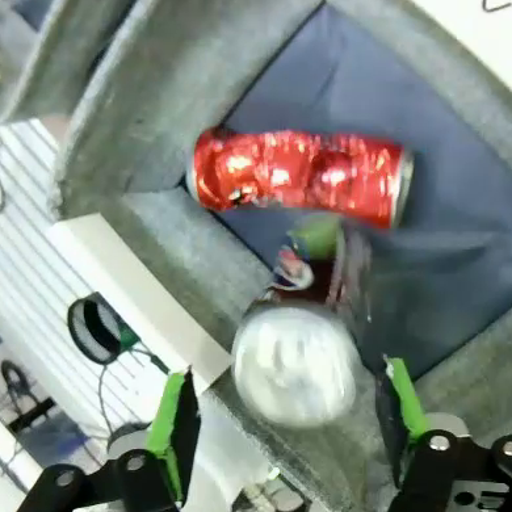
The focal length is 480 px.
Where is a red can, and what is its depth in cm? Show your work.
Location: (299, 175)
Endpoints: (297, 206), (305, 133)
Apparent size = sqrt((305 - 297)^2 + (206 - 133)^2) = 73 px
Real size ≈ 4.1 cm
Depth = focal length * real size / apparent size = 480 * 4.1 / 73 = 27.0 cm
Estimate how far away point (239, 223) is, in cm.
32.5
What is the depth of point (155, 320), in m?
0.266
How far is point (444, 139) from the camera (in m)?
0.259
